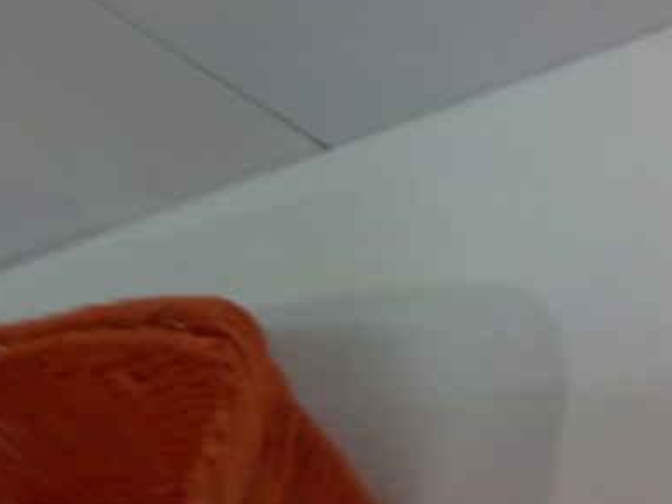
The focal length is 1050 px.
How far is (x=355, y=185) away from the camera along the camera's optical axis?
0.396m

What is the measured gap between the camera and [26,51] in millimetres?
392

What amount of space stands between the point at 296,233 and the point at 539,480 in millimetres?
161

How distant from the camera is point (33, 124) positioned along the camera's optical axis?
443 mm

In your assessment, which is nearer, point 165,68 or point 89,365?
point 89,365

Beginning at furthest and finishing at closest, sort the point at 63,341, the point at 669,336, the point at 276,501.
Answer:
1. the point at 63,341
2. the point at 669,336
3. the point at 276,501

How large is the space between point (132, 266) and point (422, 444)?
0.225 meters

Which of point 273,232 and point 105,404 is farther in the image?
point 273,232

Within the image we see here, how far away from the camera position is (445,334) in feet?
1.082

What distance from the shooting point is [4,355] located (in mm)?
354

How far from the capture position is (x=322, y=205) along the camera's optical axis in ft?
1.334

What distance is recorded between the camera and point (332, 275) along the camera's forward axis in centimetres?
38.4

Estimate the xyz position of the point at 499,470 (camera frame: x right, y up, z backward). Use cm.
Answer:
(4.5, -6.0, -29.4)

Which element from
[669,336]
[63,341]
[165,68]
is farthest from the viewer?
[165,68]

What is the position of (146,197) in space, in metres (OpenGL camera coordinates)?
(-0.089, 0.026, -0.489)

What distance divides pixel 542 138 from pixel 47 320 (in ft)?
0.555

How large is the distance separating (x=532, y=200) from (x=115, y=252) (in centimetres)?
25.7

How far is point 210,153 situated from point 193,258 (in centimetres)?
5.0

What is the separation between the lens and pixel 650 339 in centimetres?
27.6

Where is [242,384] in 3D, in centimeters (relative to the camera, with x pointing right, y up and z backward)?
(-2.1, -3.0, -23.6)

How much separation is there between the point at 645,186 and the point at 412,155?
3.97 inches

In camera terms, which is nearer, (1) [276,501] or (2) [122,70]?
(1) [276,501]

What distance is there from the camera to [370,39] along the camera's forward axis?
13.68 inches
